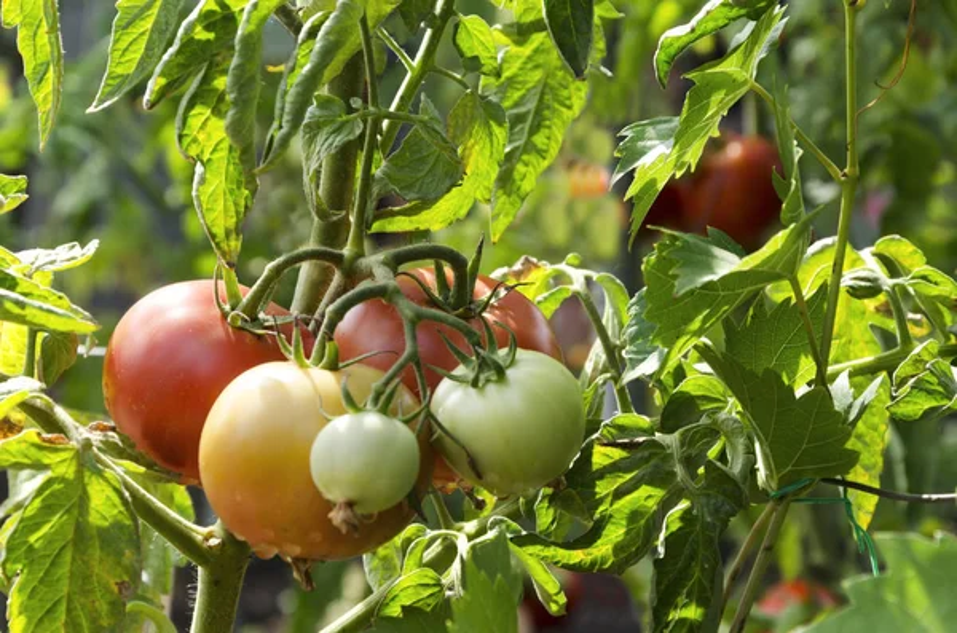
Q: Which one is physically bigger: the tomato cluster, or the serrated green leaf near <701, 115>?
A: the tomato cluster
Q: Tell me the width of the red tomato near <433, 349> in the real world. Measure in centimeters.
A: 7.4 cm
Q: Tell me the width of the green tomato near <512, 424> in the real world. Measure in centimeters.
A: 4.8 cm
